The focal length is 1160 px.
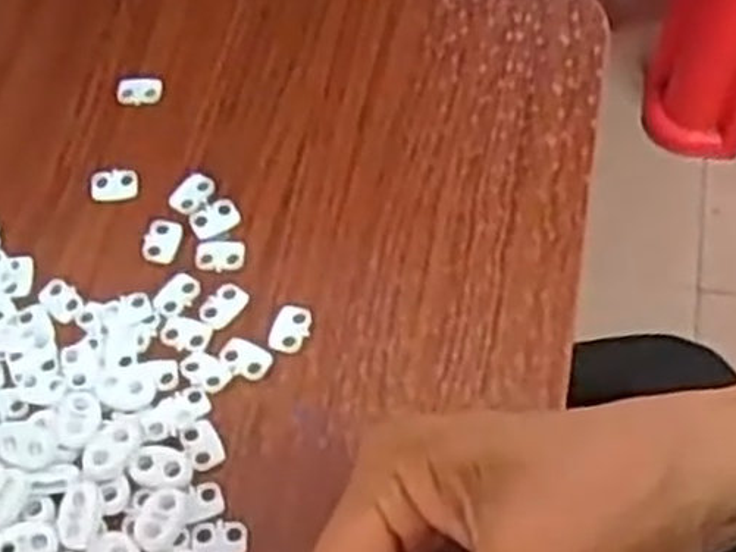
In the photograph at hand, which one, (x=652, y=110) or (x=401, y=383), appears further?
(x=652, y=110)

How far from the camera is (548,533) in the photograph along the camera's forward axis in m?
0.27

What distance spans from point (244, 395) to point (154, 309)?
0.168ft

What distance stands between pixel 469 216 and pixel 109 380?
0.15 metres

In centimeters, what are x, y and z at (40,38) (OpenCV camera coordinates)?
(-14.6, -10.6, 51.3)

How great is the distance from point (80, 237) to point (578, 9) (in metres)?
0.23

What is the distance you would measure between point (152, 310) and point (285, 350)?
54mm

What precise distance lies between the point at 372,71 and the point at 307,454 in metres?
0.18

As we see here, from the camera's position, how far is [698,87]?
1.07 meters

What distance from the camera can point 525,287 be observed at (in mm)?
427

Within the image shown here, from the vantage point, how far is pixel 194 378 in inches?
16.22

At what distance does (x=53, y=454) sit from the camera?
1.274 ft

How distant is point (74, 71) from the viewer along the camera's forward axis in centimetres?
50.2

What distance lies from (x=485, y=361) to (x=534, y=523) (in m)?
0.14

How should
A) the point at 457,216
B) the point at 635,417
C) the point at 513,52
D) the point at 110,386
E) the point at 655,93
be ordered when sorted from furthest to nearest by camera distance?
the point at 655,93
the point at 513,52
the point at 457,216
the point at 110,386
the point at 635,417

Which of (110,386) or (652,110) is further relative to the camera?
(652,110)

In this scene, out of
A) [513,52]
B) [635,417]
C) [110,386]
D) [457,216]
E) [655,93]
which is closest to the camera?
[635,417]

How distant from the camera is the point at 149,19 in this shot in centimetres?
50.5

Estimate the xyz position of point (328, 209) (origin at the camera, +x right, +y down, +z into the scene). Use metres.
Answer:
(-0.015, -0.026, 0.451)

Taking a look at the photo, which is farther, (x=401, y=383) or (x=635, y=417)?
(x=401, y=383)

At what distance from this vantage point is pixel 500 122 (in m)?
0.47

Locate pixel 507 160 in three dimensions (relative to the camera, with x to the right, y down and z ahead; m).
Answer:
(0.054, -0.045, 0.462)

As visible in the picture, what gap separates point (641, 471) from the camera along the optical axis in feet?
0.93
